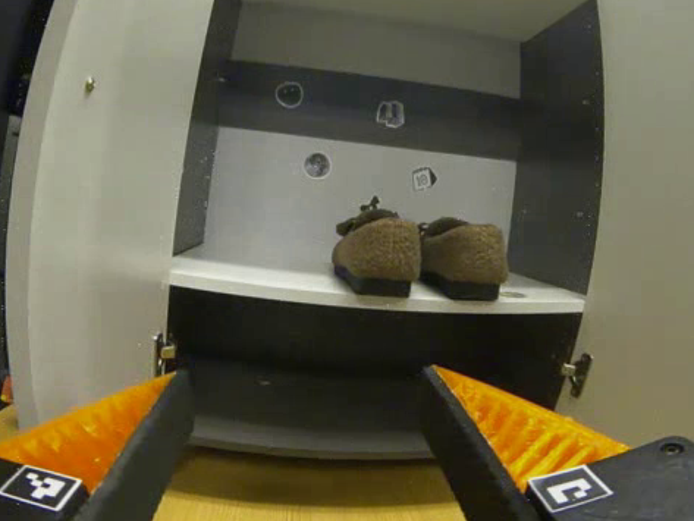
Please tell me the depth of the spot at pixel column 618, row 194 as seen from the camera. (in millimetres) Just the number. 437
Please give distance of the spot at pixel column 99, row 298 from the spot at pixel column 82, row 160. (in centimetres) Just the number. 10.5
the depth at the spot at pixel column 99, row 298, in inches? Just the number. 10.7
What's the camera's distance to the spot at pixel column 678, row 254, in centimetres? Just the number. 34.0
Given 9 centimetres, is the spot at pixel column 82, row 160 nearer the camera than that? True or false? False.
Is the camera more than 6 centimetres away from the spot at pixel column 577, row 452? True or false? True.
